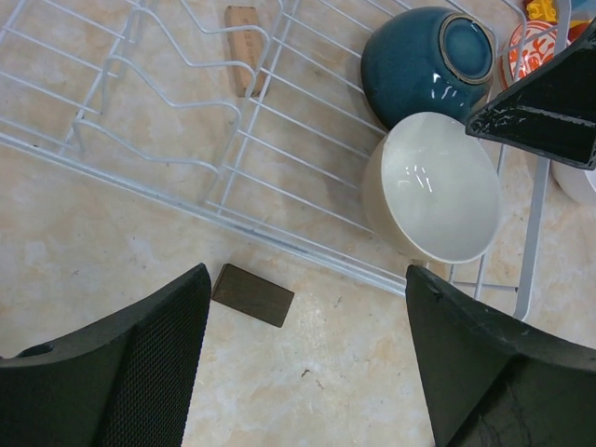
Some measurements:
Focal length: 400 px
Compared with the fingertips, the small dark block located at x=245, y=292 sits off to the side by 4.8 cm to the left.
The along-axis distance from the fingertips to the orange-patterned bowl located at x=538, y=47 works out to 35.5 cm.
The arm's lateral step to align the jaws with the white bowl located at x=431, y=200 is 10.1 cm to the right.
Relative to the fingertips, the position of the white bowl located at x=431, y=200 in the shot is higher.
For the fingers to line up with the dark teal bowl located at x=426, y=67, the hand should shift 9.2 cm to the right.
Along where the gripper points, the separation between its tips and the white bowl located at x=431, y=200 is 14.7 cm.
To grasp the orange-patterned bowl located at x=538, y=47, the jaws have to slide right.
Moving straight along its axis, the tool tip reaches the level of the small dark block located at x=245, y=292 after 7.6 cm.
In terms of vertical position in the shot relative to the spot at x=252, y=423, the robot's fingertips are further up.
